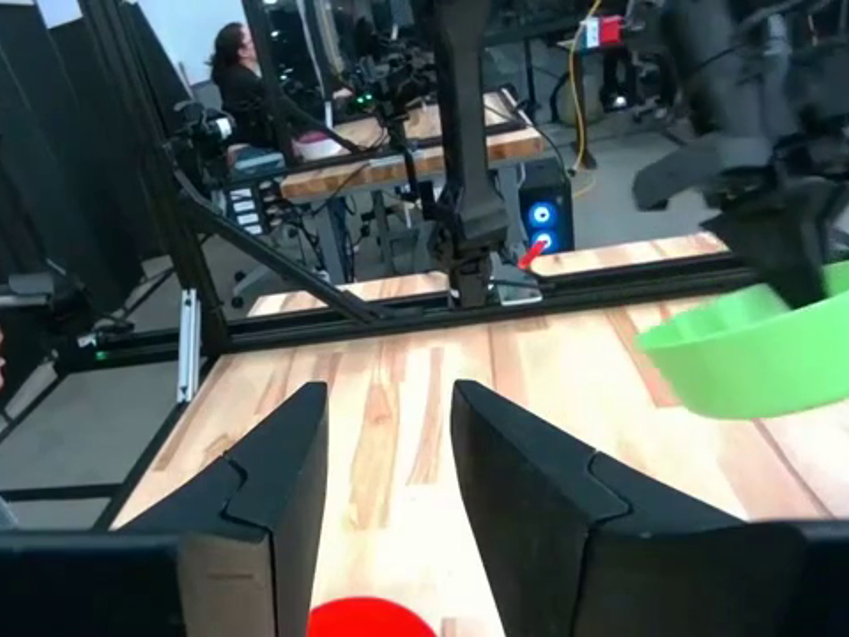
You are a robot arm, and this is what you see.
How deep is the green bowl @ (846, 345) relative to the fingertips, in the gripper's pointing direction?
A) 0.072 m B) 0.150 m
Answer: B
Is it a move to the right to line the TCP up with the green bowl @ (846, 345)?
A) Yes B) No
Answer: A
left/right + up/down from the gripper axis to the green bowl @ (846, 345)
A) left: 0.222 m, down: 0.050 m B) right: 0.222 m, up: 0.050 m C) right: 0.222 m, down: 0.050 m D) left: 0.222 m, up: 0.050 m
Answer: C
